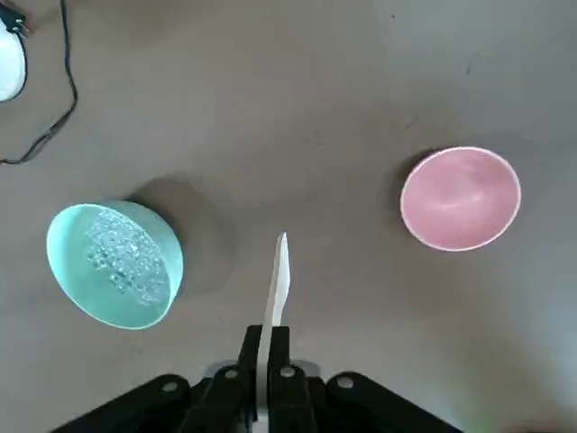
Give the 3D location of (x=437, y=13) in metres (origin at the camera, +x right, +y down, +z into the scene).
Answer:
(0.155, -0.215, 0.363)

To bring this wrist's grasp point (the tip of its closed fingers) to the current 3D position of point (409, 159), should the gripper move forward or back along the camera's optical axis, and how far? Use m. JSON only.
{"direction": "forward", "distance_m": 0.269}

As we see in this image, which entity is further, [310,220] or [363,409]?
[310,220]

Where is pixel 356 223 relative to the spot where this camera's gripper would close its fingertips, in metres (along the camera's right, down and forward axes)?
(0.099, -0.047, 0.318)

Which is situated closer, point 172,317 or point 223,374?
point 223,374

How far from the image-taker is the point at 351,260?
49.7cm

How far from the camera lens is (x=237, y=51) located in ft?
1.395

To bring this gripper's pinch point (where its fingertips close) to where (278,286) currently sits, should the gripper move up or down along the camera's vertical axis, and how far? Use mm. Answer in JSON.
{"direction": "up", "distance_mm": 20}

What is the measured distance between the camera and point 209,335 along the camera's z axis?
0.621 metres

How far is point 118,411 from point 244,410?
3.5 cm

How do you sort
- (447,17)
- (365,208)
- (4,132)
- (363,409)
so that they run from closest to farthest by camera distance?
1. (363,409)
2. (447,17)
3. (365,208)
4. (4,132)

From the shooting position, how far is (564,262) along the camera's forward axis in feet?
1.408

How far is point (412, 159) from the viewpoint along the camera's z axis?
0.424 metres

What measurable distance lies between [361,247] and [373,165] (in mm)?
117

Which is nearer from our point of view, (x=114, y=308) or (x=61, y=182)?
(x=114, y=308)

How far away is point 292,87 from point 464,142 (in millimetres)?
214

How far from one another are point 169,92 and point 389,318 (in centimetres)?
44.9

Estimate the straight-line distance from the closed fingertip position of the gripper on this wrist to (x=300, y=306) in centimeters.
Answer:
40.4

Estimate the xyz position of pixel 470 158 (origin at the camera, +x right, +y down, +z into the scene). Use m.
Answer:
(0.196, -0.065, 0.377)

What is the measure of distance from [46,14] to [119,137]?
17.5cm

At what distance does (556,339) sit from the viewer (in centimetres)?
47.1

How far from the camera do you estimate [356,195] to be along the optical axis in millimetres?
459

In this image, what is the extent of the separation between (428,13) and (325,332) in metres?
0.452

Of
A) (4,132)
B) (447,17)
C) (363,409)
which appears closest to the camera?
(363,409)

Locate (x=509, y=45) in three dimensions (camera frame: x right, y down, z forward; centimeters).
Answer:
(22.9, -17.9, 35.9)

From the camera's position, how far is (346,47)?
396 mm

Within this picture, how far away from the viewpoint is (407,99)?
40.1 centimetres
